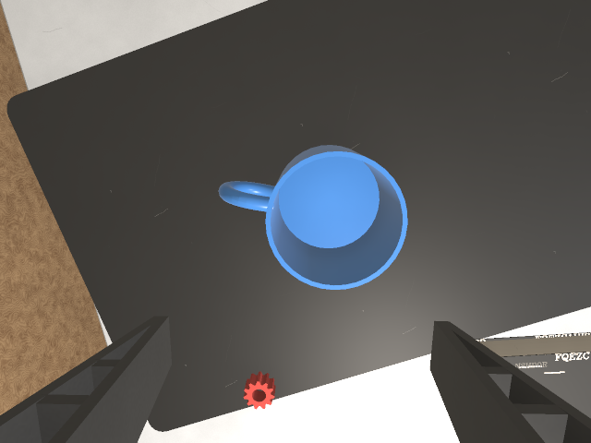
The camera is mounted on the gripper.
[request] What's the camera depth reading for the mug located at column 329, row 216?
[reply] 0.359 metres
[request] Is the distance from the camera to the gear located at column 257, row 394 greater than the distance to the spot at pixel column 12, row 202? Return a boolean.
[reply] false
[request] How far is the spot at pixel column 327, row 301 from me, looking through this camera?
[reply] 0.378 metres
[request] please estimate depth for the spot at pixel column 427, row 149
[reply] 0.350 metres
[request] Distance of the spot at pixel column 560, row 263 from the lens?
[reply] 0.367 metres
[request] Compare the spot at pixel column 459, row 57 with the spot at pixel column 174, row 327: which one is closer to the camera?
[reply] the spot at pixel column 459, row 57
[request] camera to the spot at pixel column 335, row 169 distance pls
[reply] 0.351 metres
